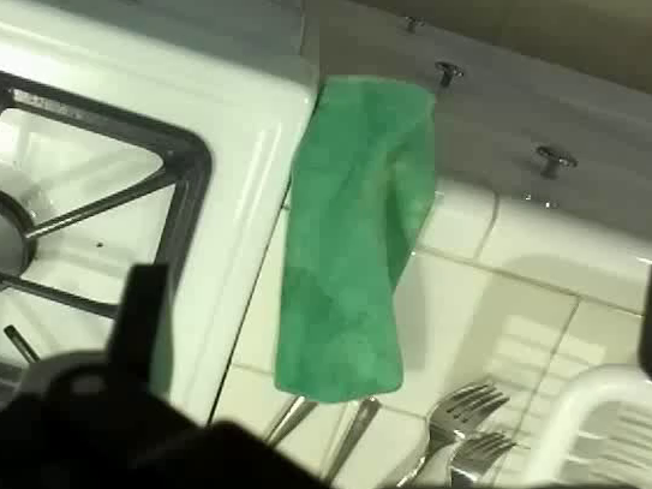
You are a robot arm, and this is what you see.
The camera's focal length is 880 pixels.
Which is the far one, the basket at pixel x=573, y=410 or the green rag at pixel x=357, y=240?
the green rag
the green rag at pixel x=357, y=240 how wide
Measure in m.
about 0.077m
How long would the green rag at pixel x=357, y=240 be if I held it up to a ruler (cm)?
about 19.9cm
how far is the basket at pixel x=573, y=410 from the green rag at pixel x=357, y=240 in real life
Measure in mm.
about 144mm
